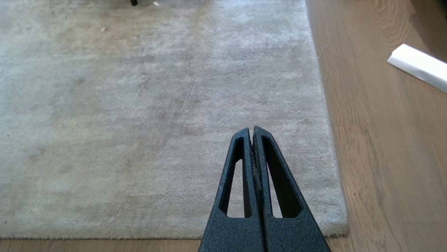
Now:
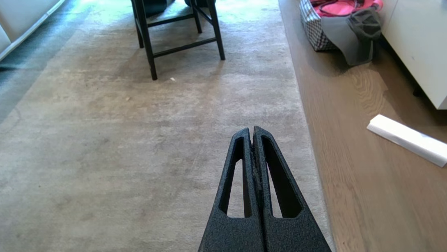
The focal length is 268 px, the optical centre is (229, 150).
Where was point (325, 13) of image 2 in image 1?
out of view
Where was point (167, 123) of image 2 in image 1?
[151, 59]
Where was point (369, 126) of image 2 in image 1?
[390, 59]
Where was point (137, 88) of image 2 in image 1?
[114, 16]
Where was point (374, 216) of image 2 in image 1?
[390, 163]
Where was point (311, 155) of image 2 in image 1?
[321, 94]
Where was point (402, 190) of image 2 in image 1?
[424, 134]
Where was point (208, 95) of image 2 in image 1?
[199, 23]
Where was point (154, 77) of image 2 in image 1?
[134, 2]
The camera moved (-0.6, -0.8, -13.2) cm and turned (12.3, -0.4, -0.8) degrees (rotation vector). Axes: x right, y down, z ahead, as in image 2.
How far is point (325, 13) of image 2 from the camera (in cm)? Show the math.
In image 1: out of view, so can't triangulate
Depth ~ 145.2 cm
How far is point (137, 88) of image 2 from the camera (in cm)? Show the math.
In image 1: (114, 16)
Lens distortion: small
Corrected for the turn = (114, 16) rotated by (-12.3, 0.4, 0.8) degrees = (126, 81)
Disparity in x = 126 - 137 = -11 px
Pixels from centre = 126 - 229 = -103 px
Depth = (focal length * move right - pixels from centre * move ahead) / disparity = (268 * (-0.6) - (-103) * (-13.2)) / (-11) = (-160.8 - 1359.6) / (-11) = -1520.4 / (-11) = 138.2 cm
